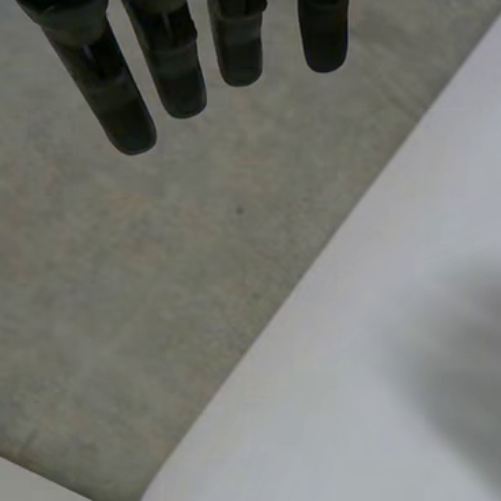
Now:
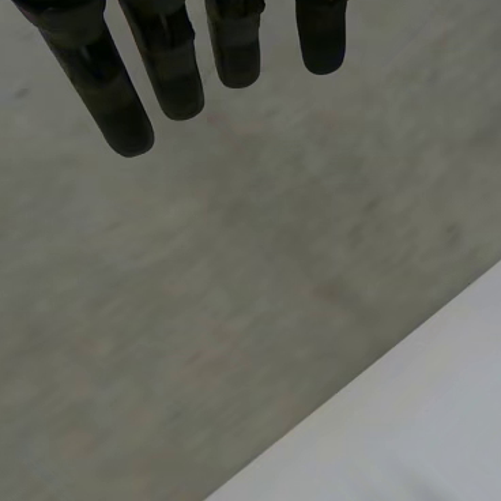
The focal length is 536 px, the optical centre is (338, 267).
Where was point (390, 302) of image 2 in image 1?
[441, 19]
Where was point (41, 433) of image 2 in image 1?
[119, 254]
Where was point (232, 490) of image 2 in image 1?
[325, 260]
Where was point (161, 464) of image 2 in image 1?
[247, 256]
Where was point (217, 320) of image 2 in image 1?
[254, 90]
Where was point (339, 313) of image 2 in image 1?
[387, 47]
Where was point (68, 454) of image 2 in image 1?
[153, 267]
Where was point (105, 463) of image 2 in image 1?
[192, 267]
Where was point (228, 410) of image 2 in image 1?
[296, 185]
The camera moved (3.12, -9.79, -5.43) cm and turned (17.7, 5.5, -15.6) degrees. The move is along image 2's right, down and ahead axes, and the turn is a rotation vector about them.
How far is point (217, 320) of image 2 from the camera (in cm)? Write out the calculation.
In image 1: (254, 90)
Lens distortion: small
Without the rotation = (254, 90) rotated by (-17.7, -5.5, 15.6) degrees = (234, 236)
Disparity in y = 236 - 320 = -84 px
Pixels from centre = 236 - 267 = -31 px
Depth = (focal length × move down - pixels from centre × move ahead) / disparity = (536 × (-9.79) - (-31) × (-5.43)) / (-84) = (-5247.44 - 168.33) / (-84) = -5415.77 / (-84) = 64.5 cm
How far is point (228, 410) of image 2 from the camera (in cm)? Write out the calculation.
In image 1: (296, 185)
Lens distortion: small
Without the rotation = (296, 185) rotated by (-17.7, -5.5, 15.6) degrees = (245, 334)
Disparity in y = 334 - 410 = -76 px
Pixels from centre = 334 - 267 = 67 px
Depth = (focal length × move down - pixels from centre × move ahead) / disparity = (536 × (-9.79) - 67 × (-5.43)) / (-76) = (-5247.44 - (-363.81)) / (-76) = -4883.63 / (-76) = 64.3 cm
